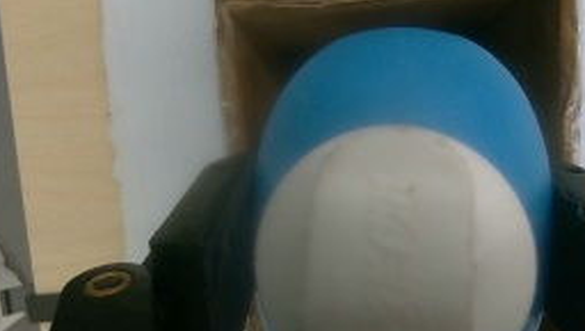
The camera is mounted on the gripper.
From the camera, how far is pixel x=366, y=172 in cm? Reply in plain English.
7 centimetres.
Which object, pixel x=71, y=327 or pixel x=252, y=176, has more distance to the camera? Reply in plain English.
It would be pixel x=252, y=176.
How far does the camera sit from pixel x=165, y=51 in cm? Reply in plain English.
That's 33 centimetres.
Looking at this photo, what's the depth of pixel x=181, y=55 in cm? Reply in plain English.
33 centimetres from the camera.
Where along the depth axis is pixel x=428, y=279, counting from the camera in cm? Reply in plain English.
About 7 centimetres.
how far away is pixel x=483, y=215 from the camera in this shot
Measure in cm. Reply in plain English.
7 centimetres.
